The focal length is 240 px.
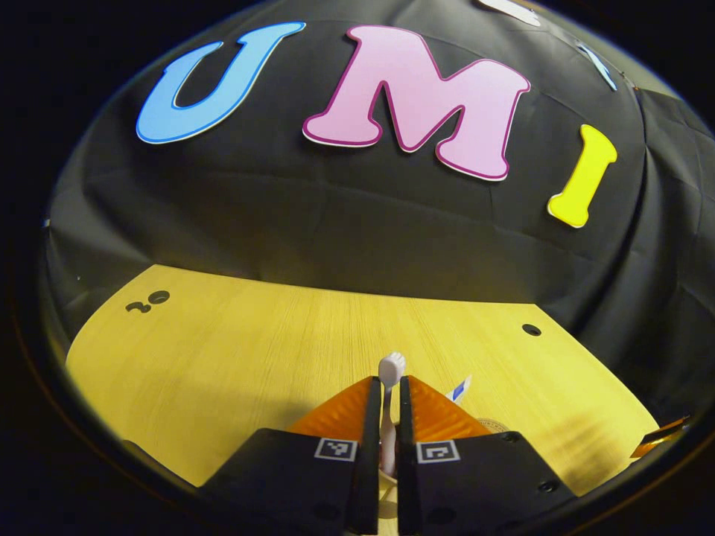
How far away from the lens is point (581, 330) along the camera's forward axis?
20.85 inches

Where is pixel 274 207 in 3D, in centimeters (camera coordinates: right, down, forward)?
(-14.6, -11.8, 38.5)

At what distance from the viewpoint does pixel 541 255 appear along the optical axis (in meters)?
0.44

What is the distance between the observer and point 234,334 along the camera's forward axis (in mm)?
336

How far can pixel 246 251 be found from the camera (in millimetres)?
441

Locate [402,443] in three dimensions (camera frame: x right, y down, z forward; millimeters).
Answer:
(14, 77, 68)

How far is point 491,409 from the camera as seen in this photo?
0.24 meters

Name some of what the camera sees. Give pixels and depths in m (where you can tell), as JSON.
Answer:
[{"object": "desktop", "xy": [218, 350], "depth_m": 0.296}, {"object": "toothbrush", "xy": [391, 368], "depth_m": 0.131}, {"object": "toothpaste", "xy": [459, 388]}, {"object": "coaster", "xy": [492, 425], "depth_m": 0.212}]

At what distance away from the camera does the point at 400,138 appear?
314 millimetres

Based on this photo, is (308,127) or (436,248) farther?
(436,248)

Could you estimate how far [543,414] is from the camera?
21.2 cm

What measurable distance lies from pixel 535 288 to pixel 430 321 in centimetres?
33.6

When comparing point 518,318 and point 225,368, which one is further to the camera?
point 518,318

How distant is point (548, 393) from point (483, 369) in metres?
0.14

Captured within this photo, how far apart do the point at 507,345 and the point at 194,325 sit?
1.917ft

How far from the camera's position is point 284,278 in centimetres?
48.4

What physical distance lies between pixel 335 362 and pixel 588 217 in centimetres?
67.8
